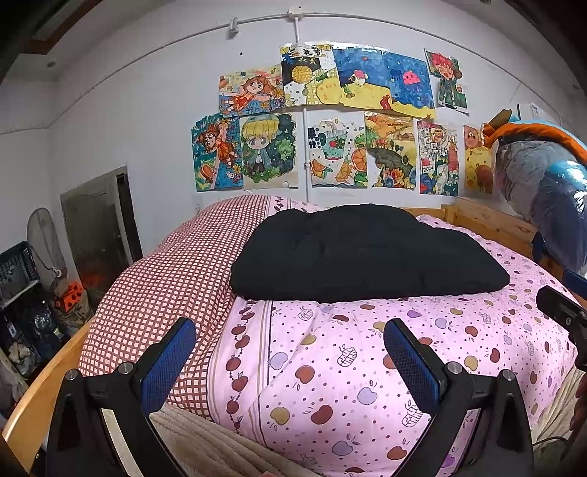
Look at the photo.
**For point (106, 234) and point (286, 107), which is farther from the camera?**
point (106, 234)

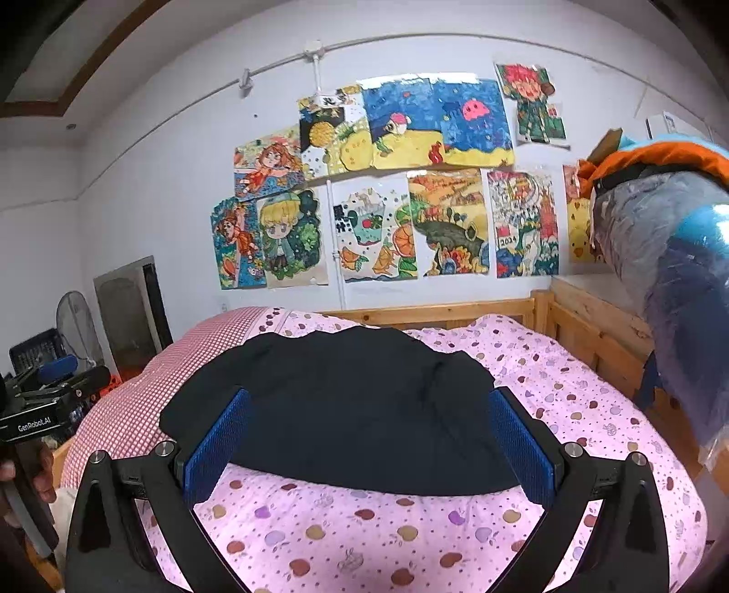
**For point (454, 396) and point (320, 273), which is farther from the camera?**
point (320, 273)

